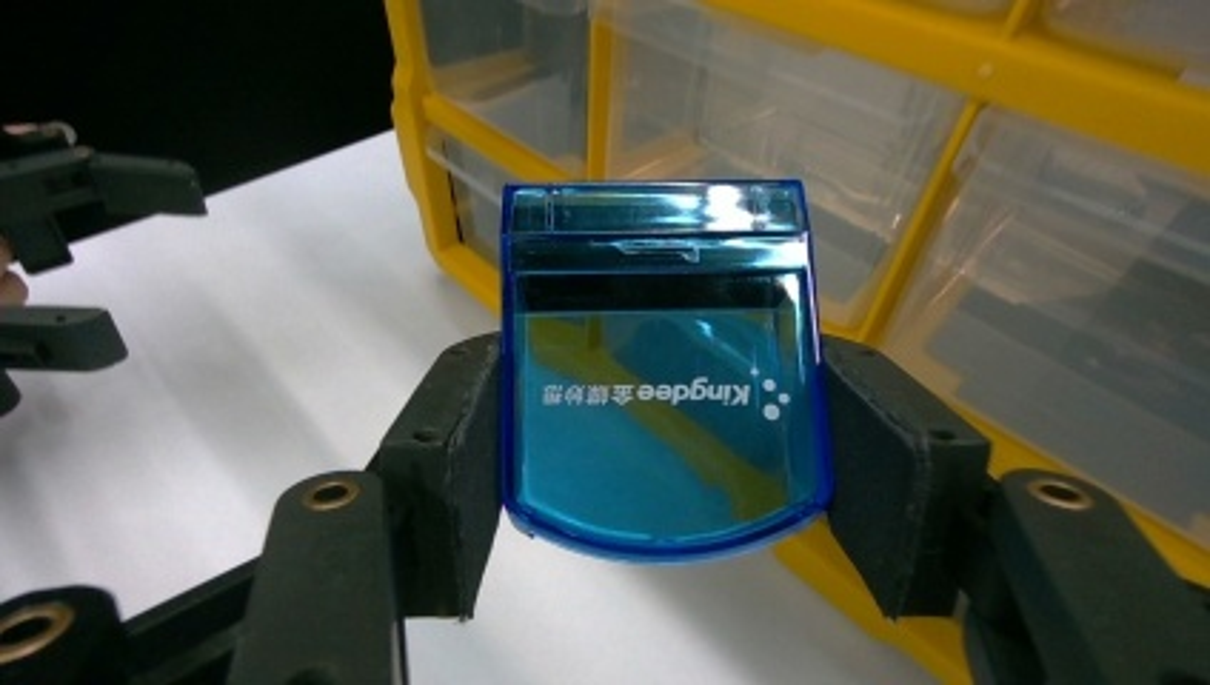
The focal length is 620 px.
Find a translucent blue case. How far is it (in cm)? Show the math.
Position in the image: (666, 420)
Edge pixels: (666, 184), (666, 560)
Apparent size = 560 - 184 = 376 px
Physical size ≈ 6.0 cm
Distance = focal length * physical size / apparent size = 620 * 6.0 / 376 = 9.9 cm
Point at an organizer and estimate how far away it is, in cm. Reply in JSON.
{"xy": [985, 127], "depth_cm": 13.8}
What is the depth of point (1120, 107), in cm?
12.0
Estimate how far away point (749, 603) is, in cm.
25.8
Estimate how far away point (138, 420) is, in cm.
31.2
